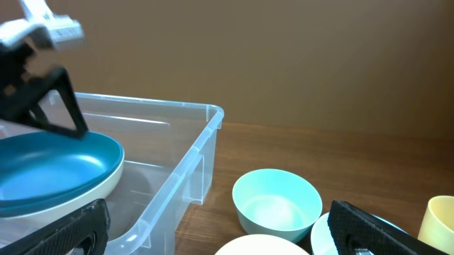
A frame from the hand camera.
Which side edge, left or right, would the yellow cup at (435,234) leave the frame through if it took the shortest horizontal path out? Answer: right
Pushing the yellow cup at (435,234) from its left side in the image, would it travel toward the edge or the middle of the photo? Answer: the edge
